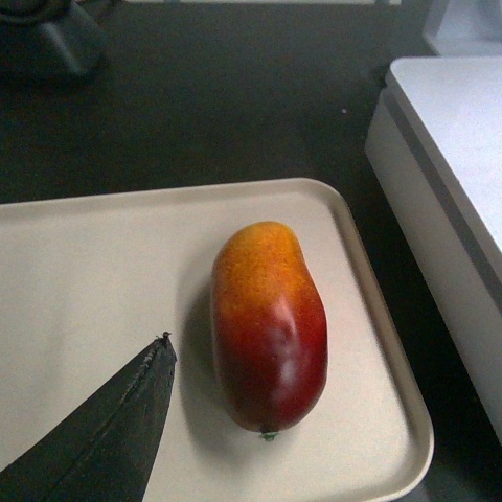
<question>Find the left/right offset of the beige tray relative to the tips of the gripper.</question>
<answer>left by 0.15 m</answer>
<question>What distance separates the beige tray from the camera?</question>
<answer>approx. 0.26 m</answer>
